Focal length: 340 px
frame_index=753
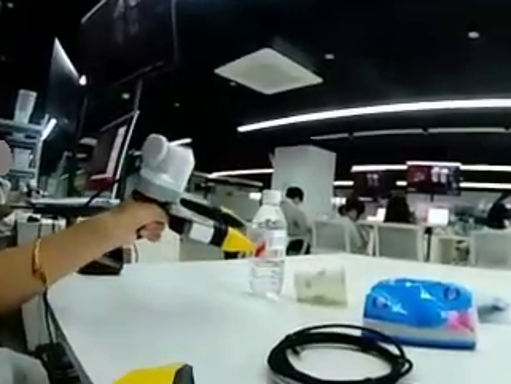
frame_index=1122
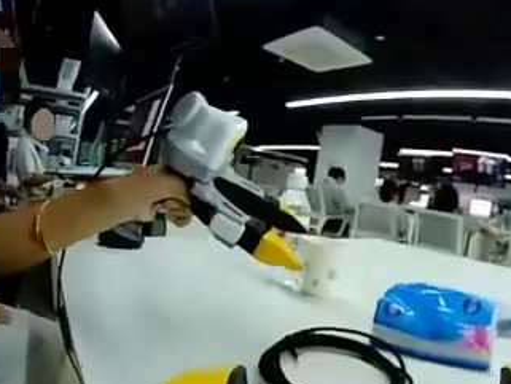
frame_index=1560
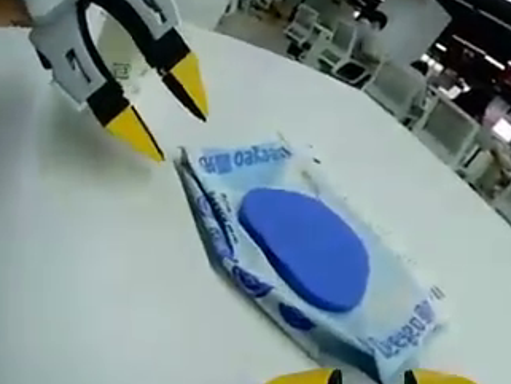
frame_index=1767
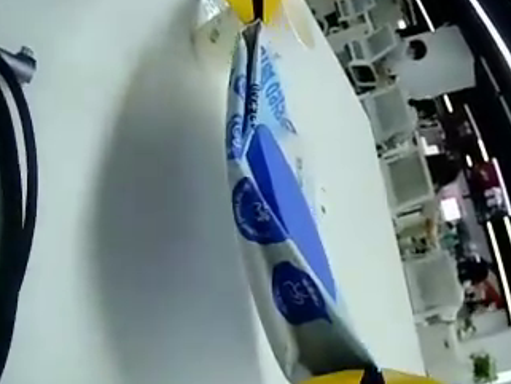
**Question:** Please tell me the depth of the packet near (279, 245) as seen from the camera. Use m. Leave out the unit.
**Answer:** 0.12

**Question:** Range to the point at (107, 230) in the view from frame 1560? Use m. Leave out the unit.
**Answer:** 0.19

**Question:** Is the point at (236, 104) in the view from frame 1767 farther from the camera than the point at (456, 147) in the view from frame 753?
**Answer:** no

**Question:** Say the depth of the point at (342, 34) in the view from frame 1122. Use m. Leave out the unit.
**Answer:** 3.39

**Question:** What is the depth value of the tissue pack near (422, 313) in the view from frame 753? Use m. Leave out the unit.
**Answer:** 0.33

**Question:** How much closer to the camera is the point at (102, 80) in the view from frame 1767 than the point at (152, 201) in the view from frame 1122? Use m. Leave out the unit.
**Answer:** 0.17

